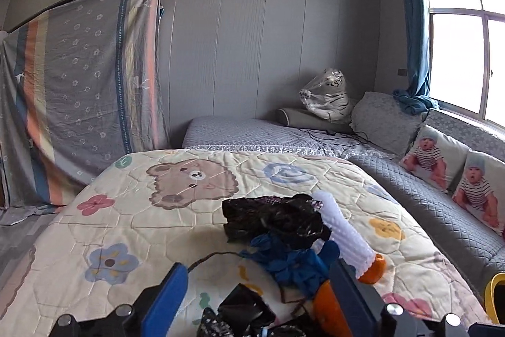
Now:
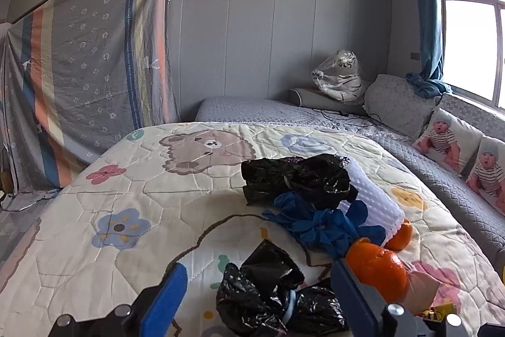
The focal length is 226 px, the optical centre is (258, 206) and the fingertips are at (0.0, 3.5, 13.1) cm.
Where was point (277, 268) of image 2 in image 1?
[249, 312]
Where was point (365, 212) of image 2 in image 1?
[337, 251]
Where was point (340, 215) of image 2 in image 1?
[313, 255]
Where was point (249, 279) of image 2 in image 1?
[225, 321]
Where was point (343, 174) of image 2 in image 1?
[317, 217]
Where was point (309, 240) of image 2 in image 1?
[283, 279]
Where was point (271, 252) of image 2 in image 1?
[245, 296]
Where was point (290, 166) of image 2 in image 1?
[266, 208]
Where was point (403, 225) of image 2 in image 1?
[375, 262]
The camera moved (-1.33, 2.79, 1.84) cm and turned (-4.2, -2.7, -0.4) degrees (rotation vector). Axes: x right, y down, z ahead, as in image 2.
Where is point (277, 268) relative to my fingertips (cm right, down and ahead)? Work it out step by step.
Match in image 1: (249, 312)
Lens distortion: too large to triangulate
Depth ≈ 15.7 cm
Right of the camera ≈ 1.3 cm
Down from the camera ≈ 4.5 cm
Offset = (right, down, depth) - fingertips = (1.3, 4.5, 15.7) - (0.0, 3.5, 13.1) = (1.3, 1.0, 2.6) cm
Between the fingers? no
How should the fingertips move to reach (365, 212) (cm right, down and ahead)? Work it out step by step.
Match in image 1: (337, 251)
Lens distortion: too large to triangulate
Depth ≈ 21.9 cm
Right of the camera ≈ 11.2 cm
Down from the camera ≈ 0.6 cm
Offset = (right, down, depth) - fingertips = (11.2, 0.6, 21.9) - (0.0, 3.5, 13.1) = (11.2, -2.9, 8.8) cm
Between the fingers? no
